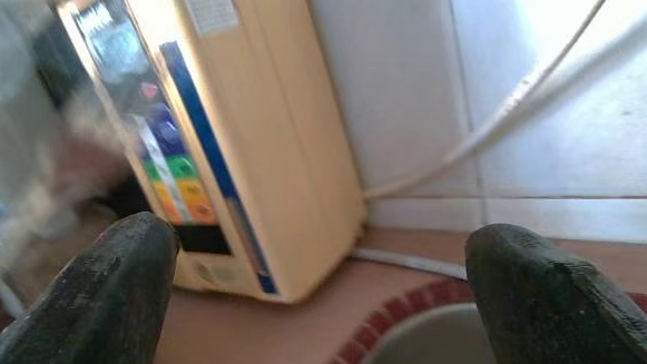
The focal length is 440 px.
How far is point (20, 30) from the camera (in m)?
0.417
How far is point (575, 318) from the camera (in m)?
0.064
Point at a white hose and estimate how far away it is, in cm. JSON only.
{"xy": [541, 71], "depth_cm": 31.5}
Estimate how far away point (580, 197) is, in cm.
34.2
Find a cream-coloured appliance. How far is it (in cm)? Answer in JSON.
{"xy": [198, 48], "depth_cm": 30.2}
